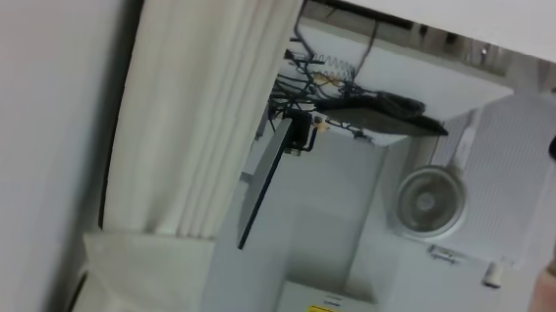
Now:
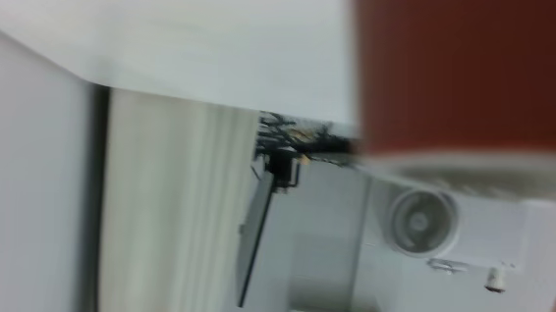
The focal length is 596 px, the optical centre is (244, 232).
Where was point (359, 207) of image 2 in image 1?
[366, 187]
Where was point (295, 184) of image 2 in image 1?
[308, 149]
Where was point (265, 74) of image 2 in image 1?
out of view
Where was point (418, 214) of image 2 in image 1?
[426, 194]
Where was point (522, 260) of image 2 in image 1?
[522, 257]
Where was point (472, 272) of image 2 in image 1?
[471, 265]
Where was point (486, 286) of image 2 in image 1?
[483, 280]
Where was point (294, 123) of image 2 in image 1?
[323, 62]
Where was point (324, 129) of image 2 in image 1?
[352, 74]
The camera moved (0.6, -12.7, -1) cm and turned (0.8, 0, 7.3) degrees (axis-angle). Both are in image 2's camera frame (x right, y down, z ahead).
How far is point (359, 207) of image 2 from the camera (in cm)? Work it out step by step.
Match in image 1: (366, 187)
Lens distortion: small
Corrected for the turn = (366, 187) rotated by (-0.8, 0, -7.3) degrees = (360, 180)
Disparity in y = 180 - 207 = -27 px
Pixels from centre = 180 - 232 = -52 px
Depth = (focal length * move down - pixels from centre * move ahead) / disparity = (596 * (-12.7) - (-52) * (-1)) / (-27) = (-7569.2 - 52) / (-27) = -7621.2 / (-27) = 282.3 cm
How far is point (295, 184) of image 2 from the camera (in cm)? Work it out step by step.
Match in image 1: (308, 149)
Lens distortion: small
Corrected for the turn = (308, 149) rotated by (-0.8, 0, -7.3) degrees = (297, 150)
Disparity in y = 150 - 184 = -34 px
Pixels from centre = 150 - 232 = -82 px
Depth = (focal length * move down - pixels from centre * move ahead) / disparity = (596 * (-12.7) - (-82) * (-1)) / (-34) = (-7569.2 - 82) / (-34) = -7651.2 / (-34) = 225.0 cm
